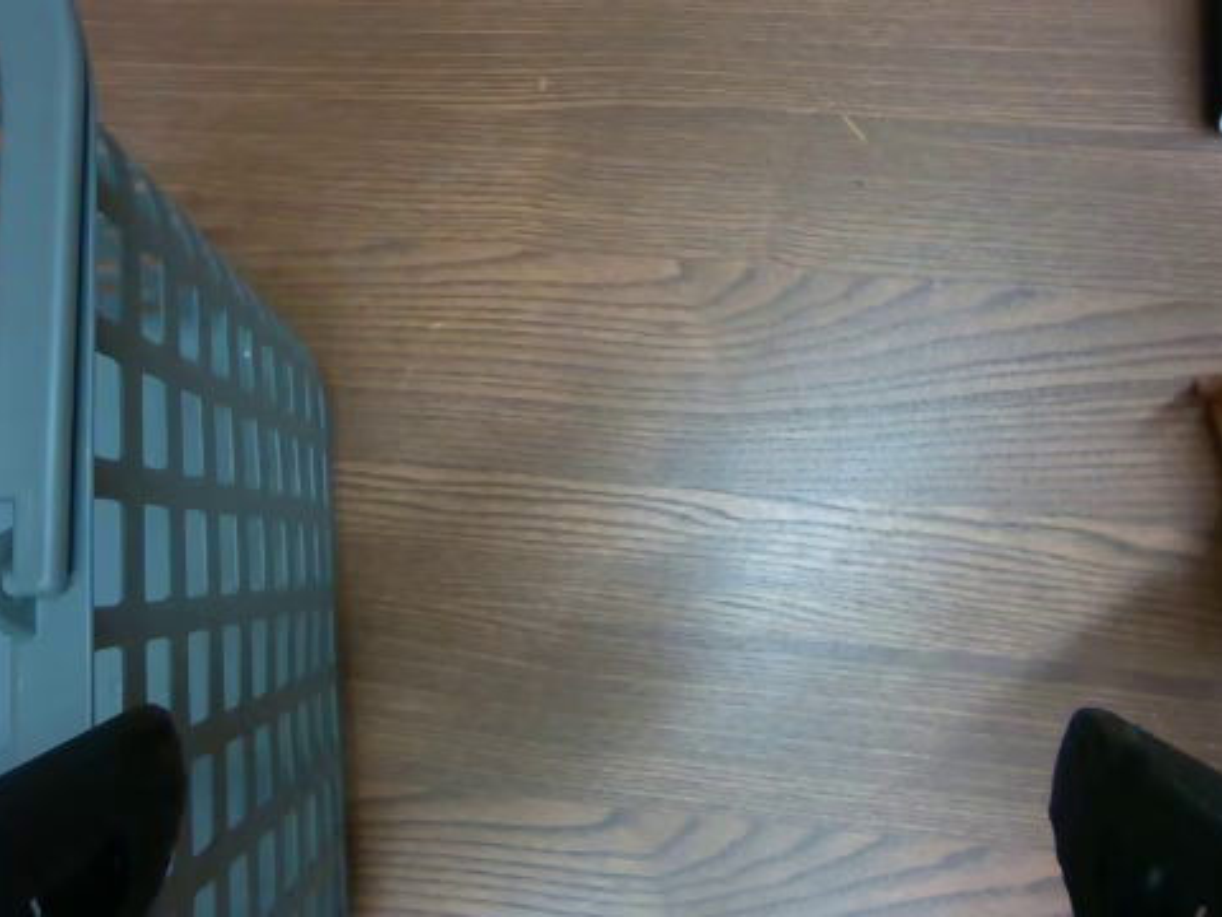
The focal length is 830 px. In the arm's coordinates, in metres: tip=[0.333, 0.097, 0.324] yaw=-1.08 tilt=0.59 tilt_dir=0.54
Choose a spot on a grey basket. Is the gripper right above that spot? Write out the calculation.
Grey basket: pixel (62, 485)
Spot straight below the gripper: (626, 617)
Gap right in the picture ≈ -0.111 m
Gap up in the picture ≈ 0.038 m
Picture right, in the arm's axes = (cos(yaw), sin(yaw)) = (cos(-1.08), sin(-1.08)) = (0.471, -0.882)
Picture up, in the arm's axes = (-sin(yaw), cos(yaw)) = (0.882, 0.471)
Move = gap right × picture right + gap up × picture up = -0.111 × (0.471, -0.882) + 0.038 × (0.882, 0.471) = (-0.019, 0.116) m
Goal = tip + move = (0.333, 0.097) + (-0.019, 0.116) = (0.314, 0.213) m
Length of the move = √((-0.019)² + 0.116²) = 0.118 m
Lined up (within 0.02 m)? 0.118 ≥ 0.02, so no
